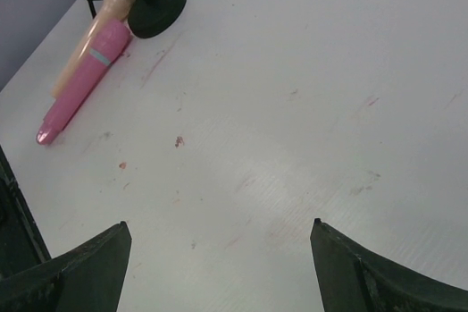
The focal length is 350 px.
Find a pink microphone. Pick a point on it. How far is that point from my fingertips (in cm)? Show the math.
Where the fingertips would meet: at (220, 231), depth: about 14.9 cm
Pink microphone: at (110, 42), depth: about 55.2 cm
Ahead = object depth - fingertip depth = 55.2 - 14.9 = 40.3 cm
Right of the fingertips: about -19.1 cm
Down from the fingertips: about -24.6 cm
Distance = sqrt(ahead^2 + right^2 + down^2) = sqrt(40.3^2 + (-19.1)^2 + (-24.6)^2) = 50.9 cm
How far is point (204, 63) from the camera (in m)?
0.473
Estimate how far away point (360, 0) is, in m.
0.390
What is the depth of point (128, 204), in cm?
44.0
